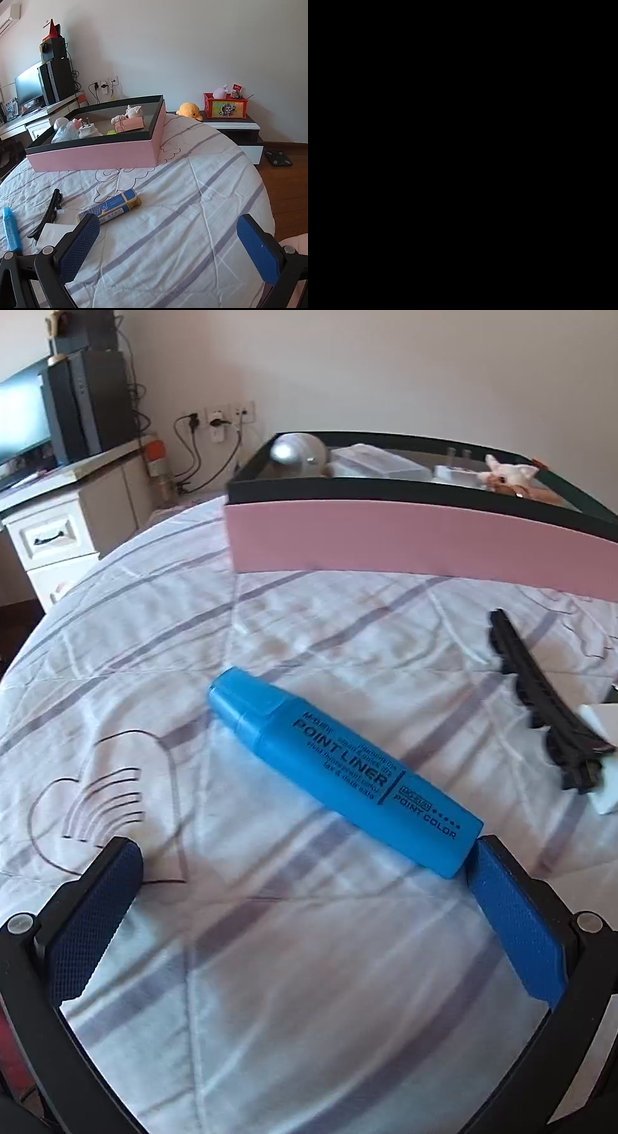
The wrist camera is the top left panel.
The depth of the pink box @ (95, 154) exceeds that of the small box @ (114, 206) by 0.078 metres.
Of the low cabinet @ (239, 131) and the point at (151, 97), the shallower in depth is the point at (151, 97).
Between the point at (72, 172) and the point at (104, 85), the one more in the foreground is the point at (72, 172).
The point at (204, 298) appears at a camera distance of 0.086 metres.
Measured from the camera, the point at (282, 239) is 0.656 metres away.
From the viewpoint of this photo, the point at (216, 75) is 1.208 metres away.
